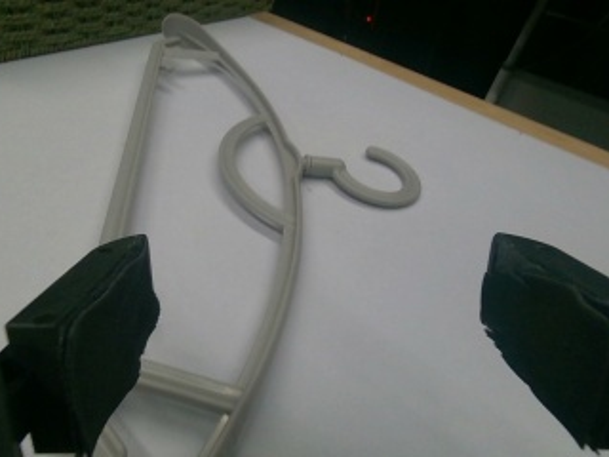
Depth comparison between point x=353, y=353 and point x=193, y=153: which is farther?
point x=193, y=153

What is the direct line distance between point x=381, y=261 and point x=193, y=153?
roughly 13.8 cm

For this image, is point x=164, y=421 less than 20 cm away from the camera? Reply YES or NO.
YES

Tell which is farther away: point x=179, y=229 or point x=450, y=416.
point x=179, y=229

